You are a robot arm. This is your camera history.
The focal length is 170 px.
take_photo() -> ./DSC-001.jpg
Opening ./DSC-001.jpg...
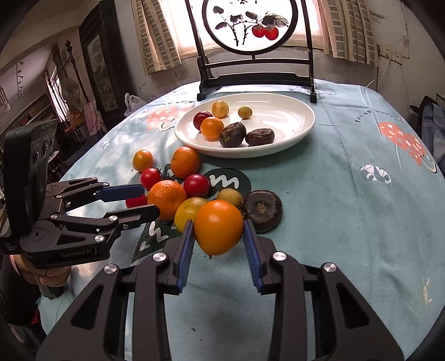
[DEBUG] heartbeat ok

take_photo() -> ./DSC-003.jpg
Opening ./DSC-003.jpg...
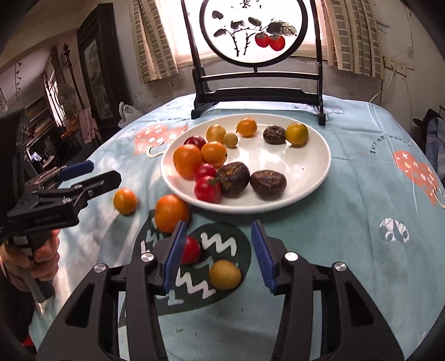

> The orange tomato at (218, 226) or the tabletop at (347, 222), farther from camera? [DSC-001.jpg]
tabletop
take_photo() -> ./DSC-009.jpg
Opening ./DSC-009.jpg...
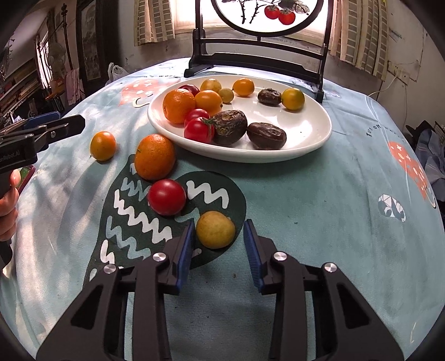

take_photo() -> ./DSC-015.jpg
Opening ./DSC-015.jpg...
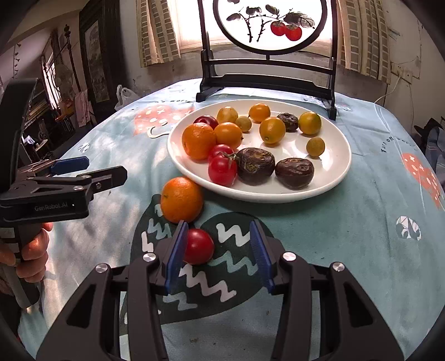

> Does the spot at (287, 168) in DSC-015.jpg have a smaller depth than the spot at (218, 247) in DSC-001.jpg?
No.
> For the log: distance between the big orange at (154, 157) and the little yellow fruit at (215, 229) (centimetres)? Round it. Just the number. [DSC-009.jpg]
8
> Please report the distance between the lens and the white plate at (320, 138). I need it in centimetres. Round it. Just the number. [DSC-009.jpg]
16
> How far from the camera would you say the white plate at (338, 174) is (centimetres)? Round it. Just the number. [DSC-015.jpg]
15
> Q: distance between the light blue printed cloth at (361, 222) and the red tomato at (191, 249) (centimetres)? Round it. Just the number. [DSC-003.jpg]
19
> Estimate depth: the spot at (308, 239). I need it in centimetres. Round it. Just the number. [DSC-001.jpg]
14
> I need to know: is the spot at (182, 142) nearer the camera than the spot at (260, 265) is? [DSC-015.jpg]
No.
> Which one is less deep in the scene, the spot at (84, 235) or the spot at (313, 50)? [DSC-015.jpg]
spot at (84, 235)
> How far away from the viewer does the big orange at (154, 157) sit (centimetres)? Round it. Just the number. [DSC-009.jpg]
14
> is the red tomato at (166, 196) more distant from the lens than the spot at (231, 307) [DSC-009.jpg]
Yes.
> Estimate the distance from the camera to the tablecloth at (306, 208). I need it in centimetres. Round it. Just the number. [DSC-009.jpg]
14
